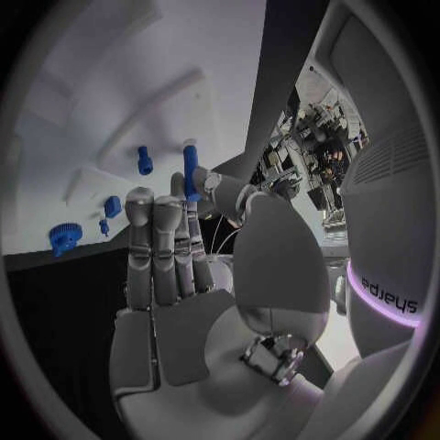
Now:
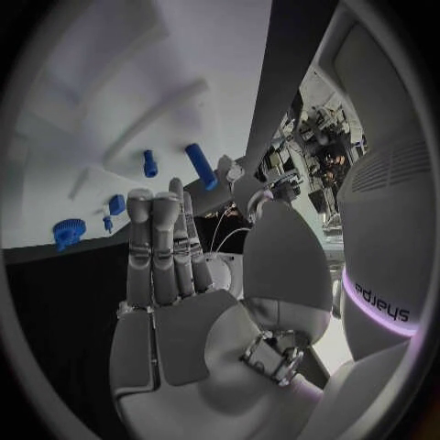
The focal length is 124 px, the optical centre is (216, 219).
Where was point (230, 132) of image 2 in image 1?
[228, 126]
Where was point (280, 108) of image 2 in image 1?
[279, 101]
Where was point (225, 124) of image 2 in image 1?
[223, 117]
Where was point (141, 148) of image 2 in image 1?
[135, 144]
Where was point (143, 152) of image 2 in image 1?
[137, 148]
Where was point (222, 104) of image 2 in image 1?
[219, 96]
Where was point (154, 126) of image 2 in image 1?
[148, 119]
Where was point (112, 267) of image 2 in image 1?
[112, 272]
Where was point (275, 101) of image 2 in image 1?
[274, 93]
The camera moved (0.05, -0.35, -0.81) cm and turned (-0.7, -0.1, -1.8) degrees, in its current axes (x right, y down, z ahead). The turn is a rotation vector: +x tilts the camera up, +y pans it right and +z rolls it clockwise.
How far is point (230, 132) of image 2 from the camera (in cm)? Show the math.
Match in image 1: (228, 126)
Lens distortion: too large to triangulate
Depth by eye ≈ 14.6 cm
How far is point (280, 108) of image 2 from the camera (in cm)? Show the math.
Match in image 1: (279, 101)
Lens distortion: too large to triangulate
Depth by eye ≈ 13.2 cm
